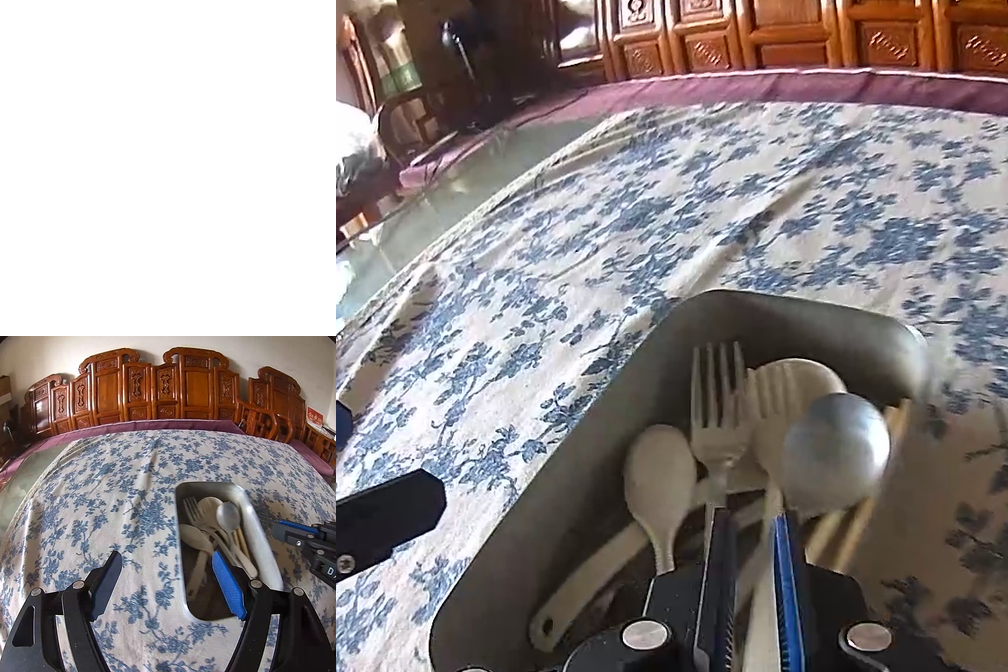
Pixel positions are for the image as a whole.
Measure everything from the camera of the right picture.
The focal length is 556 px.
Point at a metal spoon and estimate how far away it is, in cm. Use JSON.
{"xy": [836, 456], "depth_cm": 21.4}
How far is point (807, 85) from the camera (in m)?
1.009
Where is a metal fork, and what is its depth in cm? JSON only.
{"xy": [716, 398], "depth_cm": 25.4}
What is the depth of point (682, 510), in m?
0.216
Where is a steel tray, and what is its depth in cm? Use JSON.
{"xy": [575, 487], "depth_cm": 21.9}
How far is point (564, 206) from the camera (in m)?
0.512
